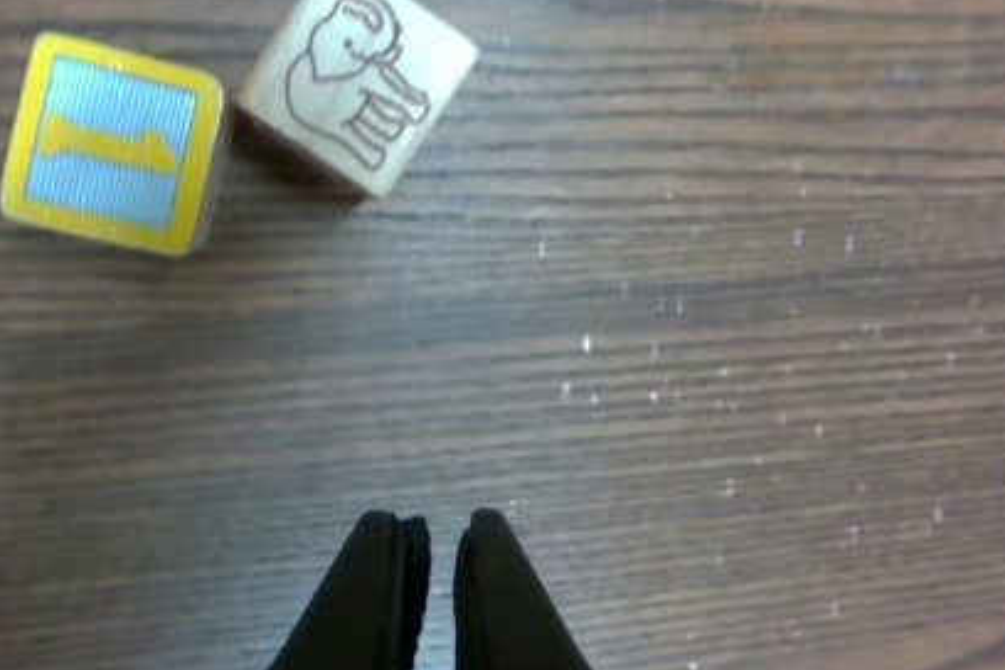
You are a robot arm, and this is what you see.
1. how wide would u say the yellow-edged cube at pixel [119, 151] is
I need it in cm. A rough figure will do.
The true width of the yellow-edged cube at pixel [119, 151] is 3 centimeters.
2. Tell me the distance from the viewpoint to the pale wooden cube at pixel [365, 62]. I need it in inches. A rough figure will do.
In this image, the depth of the pale wooden cube at pixel [365, 62] is roughly 5 inches.
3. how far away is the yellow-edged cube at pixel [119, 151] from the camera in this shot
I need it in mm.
The camera sees the yellow-edged cube at pixel [119, 151] at a depth of 126 millimeters.
